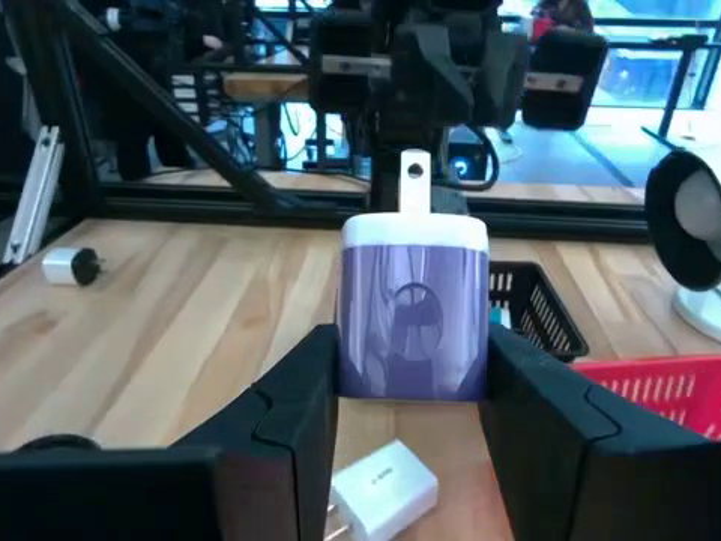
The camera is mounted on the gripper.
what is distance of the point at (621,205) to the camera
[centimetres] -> about 56.7 cm
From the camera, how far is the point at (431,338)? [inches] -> about 3.3 in
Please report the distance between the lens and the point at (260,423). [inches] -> about 2.5 in
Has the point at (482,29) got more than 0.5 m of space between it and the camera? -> no
